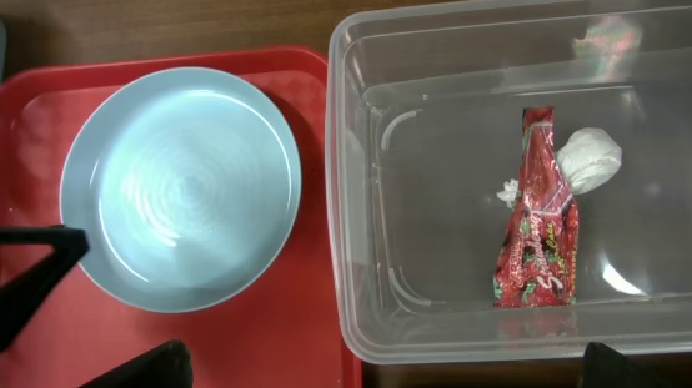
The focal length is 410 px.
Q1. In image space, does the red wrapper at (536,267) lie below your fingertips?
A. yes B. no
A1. B

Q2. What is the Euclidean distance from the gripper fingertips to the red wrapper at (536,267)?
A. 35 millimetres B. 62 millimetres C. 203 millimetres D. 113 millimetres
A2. C

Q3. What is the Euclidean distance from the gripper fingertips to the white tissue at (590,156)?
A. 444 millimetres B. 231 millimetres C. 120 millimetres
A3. B

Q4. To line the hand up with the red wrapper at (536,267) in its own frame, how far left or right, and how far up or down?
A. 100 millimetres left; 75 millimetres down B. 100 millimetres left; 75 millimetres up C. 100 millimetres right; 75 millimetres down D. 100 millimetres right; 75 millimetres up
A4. C

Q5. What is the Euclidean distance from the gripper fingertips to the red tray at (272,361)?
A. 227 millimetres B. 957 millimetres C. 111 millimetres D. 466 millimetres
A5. A

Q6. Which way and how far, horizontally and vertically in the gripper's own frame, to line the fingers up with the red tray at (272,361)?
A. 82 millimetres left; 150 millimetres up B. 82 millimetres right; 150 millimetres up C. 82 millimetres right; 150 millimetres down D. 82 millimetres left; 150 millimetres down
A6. D

